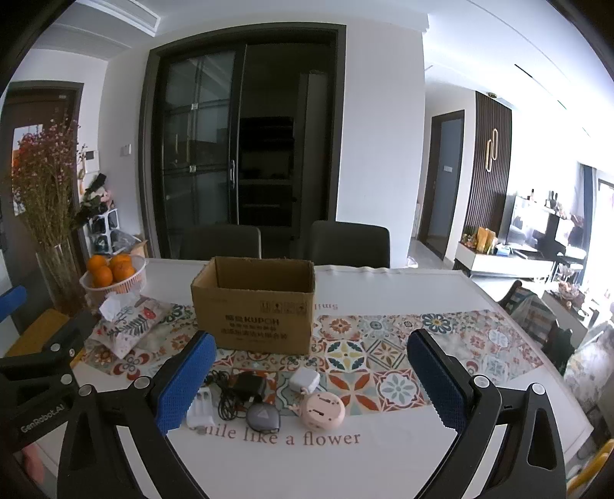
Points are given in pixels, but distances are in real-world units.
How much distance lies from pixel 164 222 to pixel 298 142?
4.200 ft

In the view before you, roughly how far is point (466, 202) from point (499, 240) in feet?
2.487

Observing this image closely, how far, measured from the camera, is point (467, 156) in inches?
85.91

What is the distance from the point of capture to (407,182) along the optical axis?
4.999 feet

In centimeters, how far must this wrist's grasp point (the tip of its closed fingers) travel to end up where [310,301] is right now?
27.7

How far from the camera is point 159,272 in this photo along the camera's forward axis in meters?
0.742

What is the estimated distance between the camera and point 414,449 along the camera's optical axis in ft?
0.857

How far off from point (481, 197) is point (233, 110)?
9.168ft

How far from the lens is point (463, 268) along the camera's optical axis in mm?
2422

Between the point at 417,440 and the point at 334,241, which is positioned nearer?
the point at 417,440

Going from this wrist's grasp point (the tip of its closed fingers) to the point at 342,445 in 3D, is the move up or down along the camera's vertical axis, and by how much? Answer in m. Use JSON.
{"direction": "down", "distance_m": 0.240}

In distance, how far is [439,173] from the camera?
3180mm

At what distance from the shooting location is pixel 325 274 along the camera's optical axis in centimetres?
80.1

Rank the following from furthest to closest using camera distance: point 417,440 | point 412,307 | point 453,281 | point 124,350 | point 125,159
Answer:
point 125,159
point 453,281
point 412,307
point 124,350
point 417,440

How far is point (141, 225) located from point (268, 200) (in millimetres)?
1131

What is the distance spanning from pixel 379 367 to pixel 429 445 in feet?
0.649

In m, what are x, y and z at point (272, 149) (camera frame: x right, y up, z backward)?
(-0.300, 0.895, -1.683)

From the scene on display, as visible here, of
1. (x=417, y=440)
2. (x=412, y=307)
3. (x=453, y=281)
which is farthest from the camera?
(x=453, y=281)

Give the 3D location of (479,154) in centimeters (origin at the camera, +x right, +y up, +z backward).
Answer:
(198.3, 129.5, -203.0)

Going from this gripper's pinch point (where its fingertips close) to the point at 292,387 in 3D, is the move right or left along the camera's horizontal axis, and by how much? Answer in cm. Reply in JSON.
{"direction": "left", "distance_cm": 3.2}

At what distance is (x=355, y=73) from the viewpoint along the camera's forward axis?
46.81 inches

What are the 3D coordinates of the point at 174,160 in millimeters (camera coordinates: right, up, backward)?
(-1073, 817, -1511)

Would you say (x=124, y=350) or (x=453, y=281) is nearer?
(x=124, y=350)

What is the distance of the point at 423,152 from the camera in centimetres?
312.6

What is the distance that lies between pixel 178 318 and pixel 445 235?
357.5 centimetres

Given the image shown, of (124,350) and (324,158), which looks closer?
(124,350)

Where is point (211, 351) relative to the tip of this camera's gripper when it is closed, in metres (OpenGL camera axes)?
(-0.049, -0.005, 0.028)
